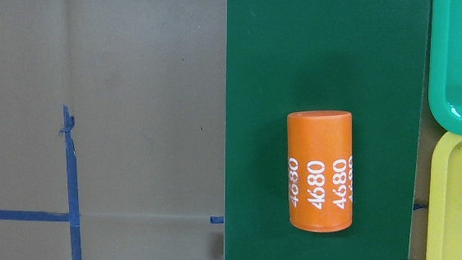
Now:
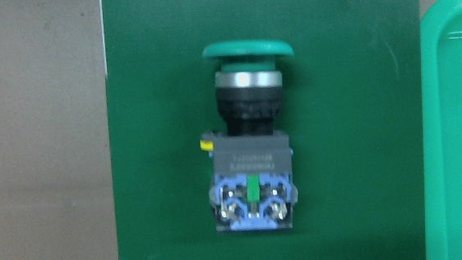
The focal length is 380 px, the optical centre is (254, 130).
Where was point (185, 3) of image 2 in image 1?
out of view
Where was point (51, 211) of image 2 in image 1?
out of view
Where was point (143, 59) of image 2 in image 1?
out of view
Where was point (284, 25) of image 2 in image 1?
out of view
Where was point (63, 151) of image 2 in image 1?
out of view
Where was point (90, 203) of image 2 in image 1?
out of view
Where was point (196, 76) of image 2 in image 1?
out of view
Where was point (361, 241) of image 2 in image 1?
out of view
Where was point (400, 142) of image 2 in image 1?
out of view
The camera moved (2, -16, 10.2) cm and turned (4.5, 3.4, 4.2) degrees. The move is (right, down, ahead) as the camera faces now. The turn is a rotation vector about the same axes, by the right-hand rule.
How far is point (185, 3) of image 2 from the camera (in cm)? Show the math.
Match in image 1: out of view, so can't triangulate
Depth by eye ≈ 17.0 cm
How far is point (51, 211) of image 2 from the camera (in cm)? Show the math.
Match in image 1: out of view, so can't triangulate
Depth by eye ≈ 24.9 cm
